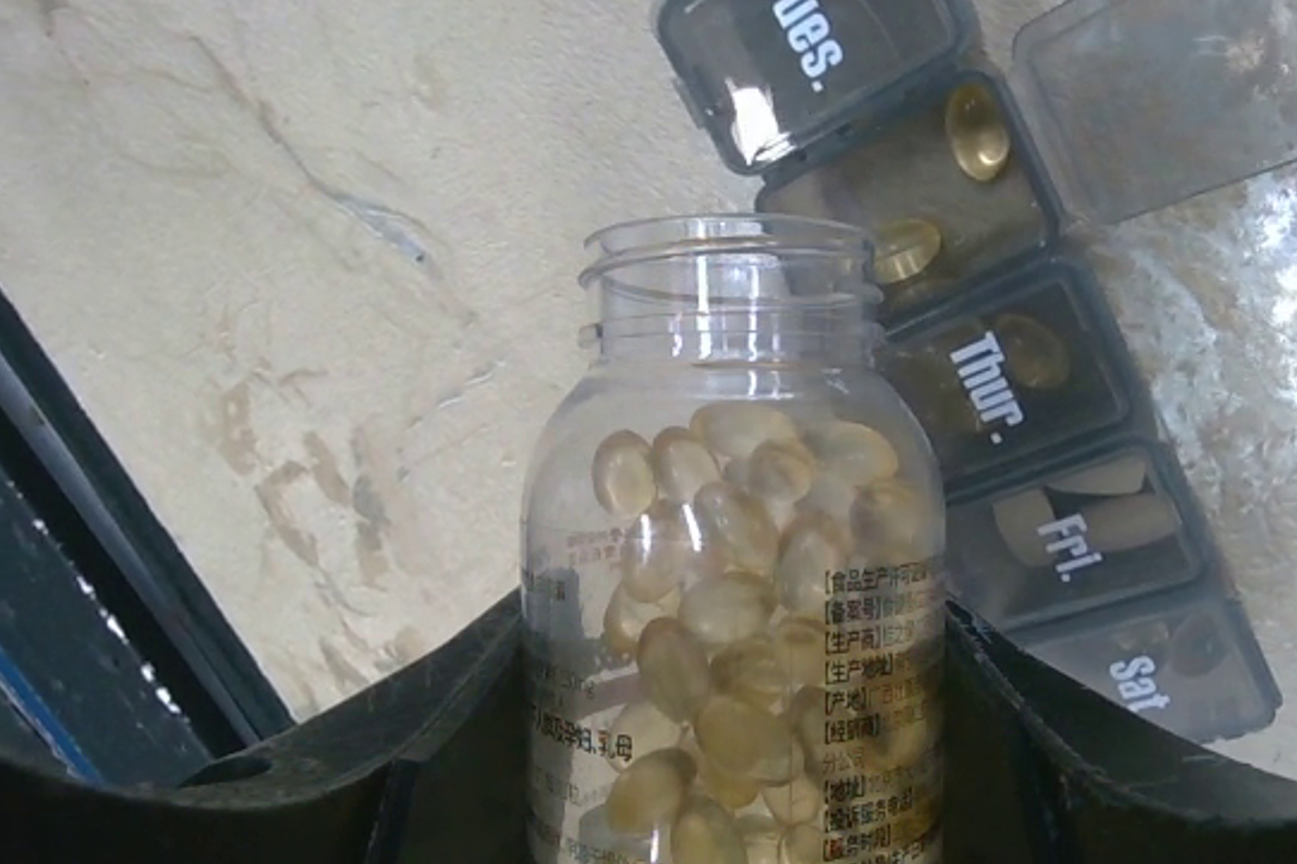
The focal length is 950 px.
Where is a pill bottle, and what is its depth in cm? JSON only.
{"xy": [735, 520], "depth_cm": 9.7}
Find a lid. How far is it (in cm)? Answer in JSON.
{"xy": [836, 10], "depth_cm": 12.3}
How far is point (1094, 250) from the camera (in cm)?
14.8
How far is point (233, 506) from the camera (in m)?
0.239
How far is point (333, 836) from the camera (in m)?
0.060
